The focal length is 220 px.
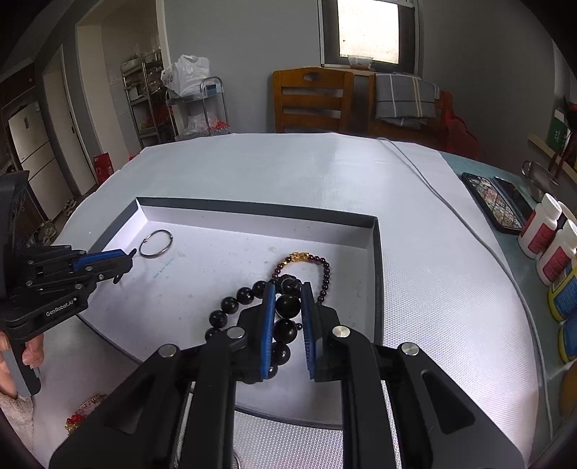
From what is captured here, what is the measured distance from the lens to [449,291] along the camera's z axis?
16.8 cm

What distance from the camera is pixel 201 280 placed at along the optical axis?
7.75 inches

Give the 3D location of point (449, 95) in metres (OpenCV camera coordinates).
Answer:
(0.739, -0.637, 0.636)

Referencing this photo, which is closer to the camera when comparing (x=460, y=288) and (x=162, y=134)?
(x=460, y=288)

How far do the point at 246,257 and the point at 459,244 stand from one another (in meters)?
0.247

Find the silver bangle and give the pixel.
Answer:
(156, 244)

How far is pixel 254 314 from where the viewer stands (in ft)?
0.294

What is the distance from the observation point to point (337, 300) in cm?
17.5

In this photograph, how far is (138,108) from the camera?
1.729 metres

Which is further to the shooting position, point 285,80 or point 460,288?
point 285,80

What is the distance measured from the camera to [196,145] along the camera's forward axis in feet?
1.563

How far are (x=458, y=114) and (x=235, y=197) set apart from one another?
111.7 cm

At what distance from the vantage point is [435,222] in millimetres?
237

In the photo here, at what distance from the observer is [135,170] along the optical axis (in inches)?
16.79

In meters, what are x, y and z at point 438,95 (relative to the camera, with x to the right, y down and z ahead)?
(0.692, -0.643, 0.672)

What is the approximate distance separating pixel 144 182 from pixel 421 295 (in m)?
0.480

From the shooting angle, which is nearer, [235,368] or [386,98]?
[235,368]
